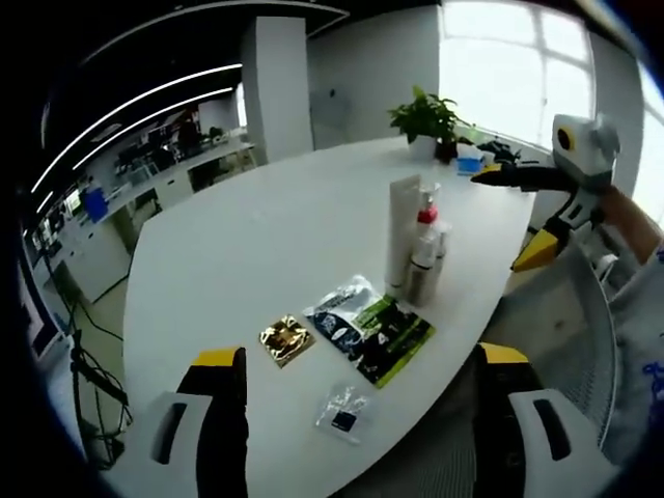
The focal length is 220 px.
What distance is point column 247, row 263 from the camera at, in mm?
414 mm
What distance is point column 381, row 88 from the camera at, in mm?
2117 mm
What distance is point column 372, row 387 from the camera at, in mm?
226 mm
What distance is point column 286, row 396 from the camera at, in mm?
216 mm
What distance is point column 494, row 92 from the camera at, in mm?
1391 mm
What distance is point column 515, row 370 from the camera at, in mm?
66 mm
